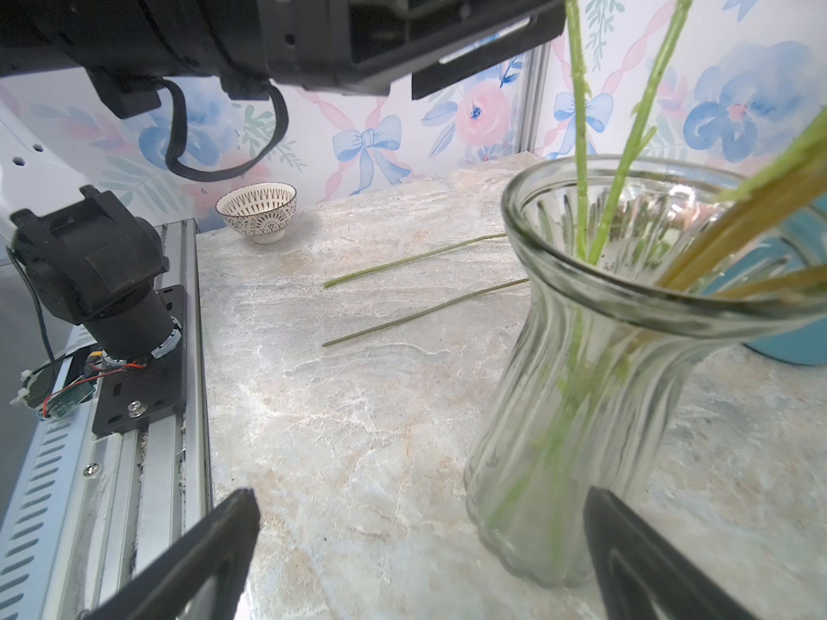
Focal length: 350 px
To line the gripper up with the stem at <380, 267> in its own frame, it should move 5.1 cm left and 8.0 cm down.
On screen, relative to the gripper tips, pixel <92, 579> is lower.
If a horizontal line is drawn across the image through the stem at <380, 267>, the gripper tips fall below it.
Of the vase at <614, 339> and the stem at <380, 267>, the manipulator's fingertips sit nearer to the vase.
